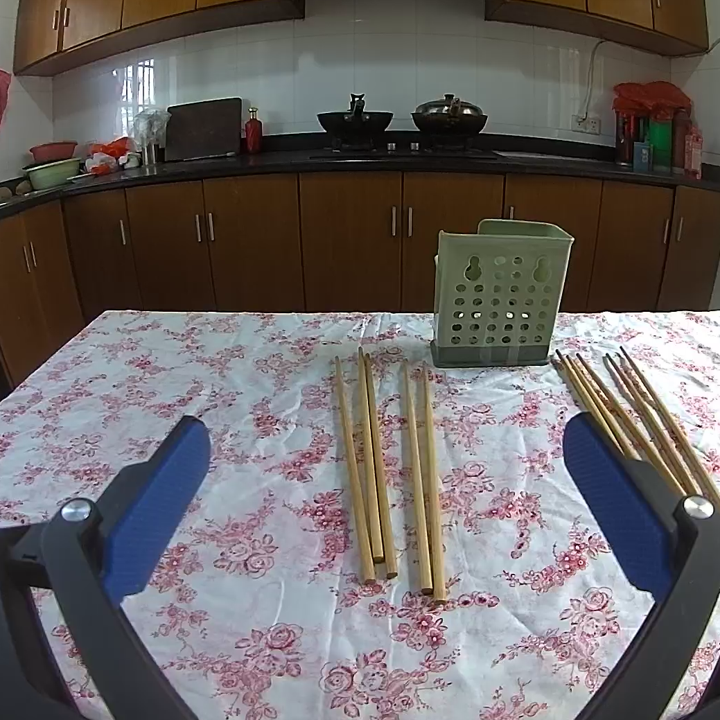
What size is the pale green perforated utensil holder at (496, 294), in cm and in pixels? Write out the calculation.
Actual size ≈ 15.5 cm
Opposite edges: (497, 366), (507, 220)
Size in pixels = √((507 - 497)² + (366 - 220)²) = 146 px
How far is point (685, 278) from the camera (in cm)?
161.3
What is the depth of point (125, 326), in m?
0.504
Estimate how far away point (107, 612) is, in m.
0.041
